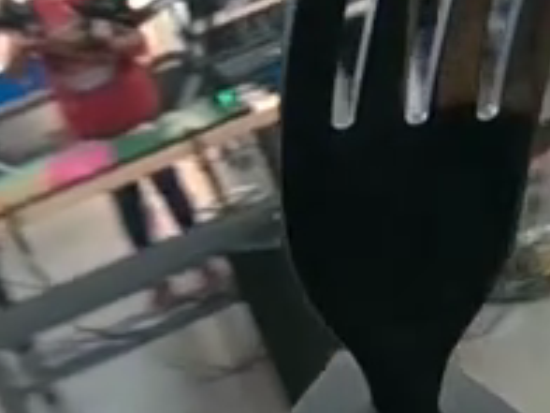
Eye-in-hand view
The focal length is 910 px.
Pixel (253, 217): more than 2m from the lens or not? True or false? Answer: True.
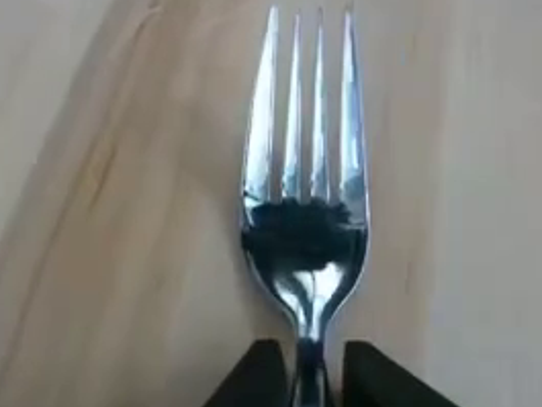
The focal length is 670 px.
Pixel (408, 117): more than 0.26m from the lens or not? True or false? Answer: False.
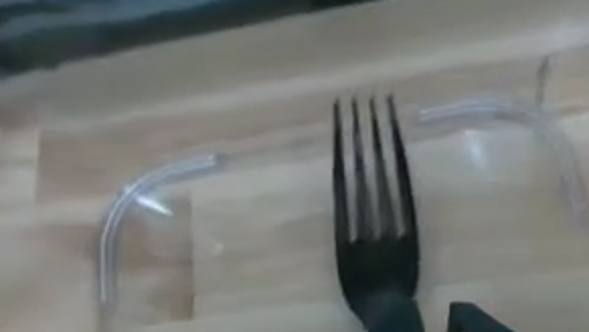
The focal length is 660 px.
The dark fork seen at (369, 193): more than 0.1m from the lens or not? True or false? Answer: True.
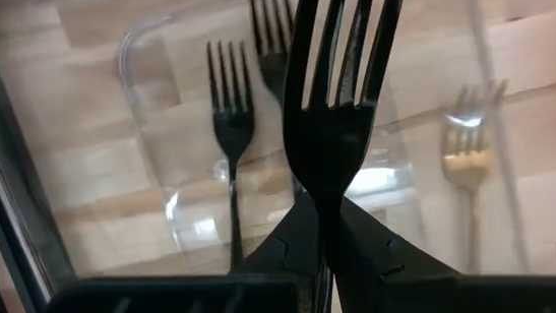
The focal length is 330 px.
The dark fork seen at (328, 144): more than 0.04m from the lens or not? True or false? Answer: True.
